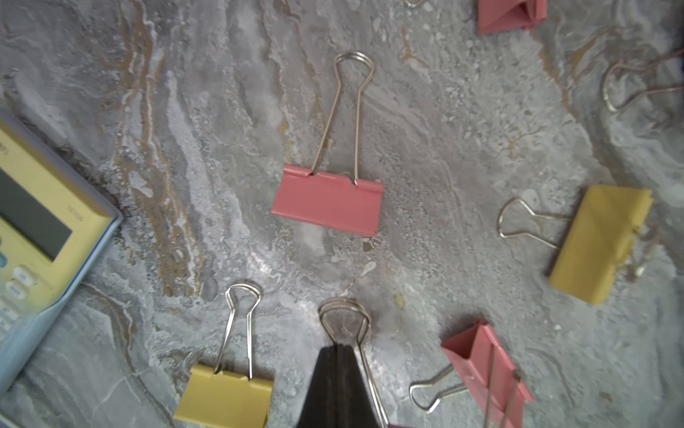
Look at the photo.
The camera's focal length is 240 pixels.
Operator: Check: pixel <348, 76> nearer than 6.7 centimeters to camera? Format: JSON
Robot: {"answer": false}
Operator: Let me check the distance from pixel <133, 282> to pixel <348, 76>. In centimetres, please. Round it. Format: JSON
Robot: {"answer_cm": 16}
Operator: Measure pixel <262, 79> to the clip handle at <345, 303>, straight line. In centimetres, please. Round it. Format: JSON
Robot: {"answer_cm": 12}
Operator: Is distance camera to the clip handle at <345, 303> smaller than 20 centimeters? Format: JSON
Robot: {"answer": true}
